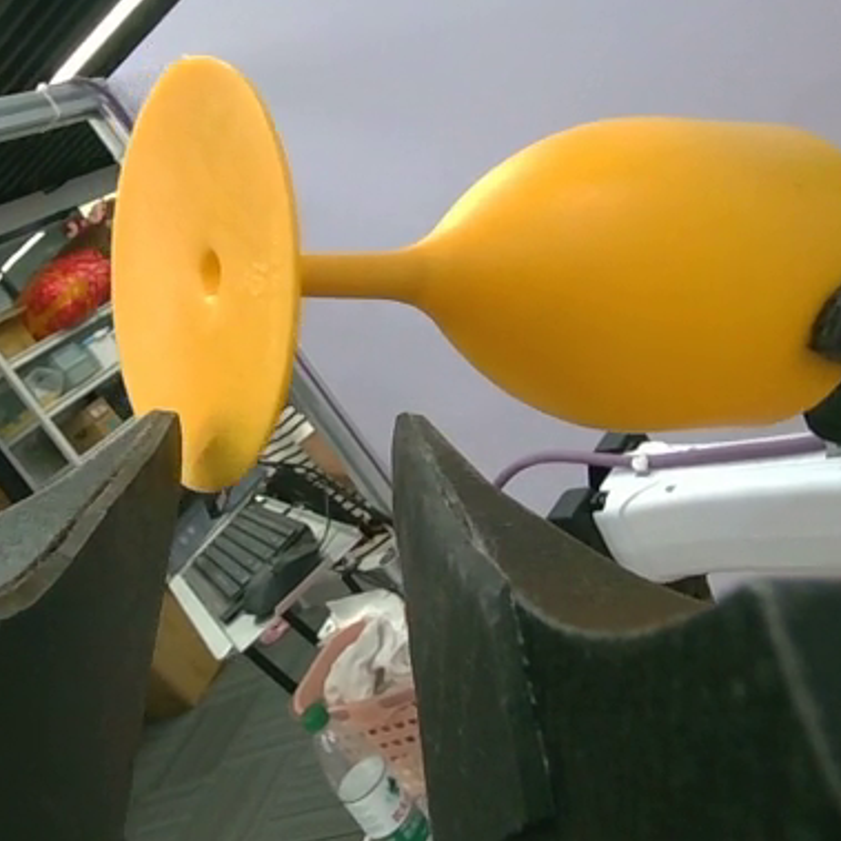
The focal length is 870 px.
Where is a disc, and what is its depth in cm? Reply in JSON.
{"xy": [207, 220], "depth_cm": 15.2}
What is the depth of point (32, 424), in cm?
417.6
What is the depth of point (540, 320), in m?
0.18
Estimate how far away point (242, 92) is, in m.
0.13
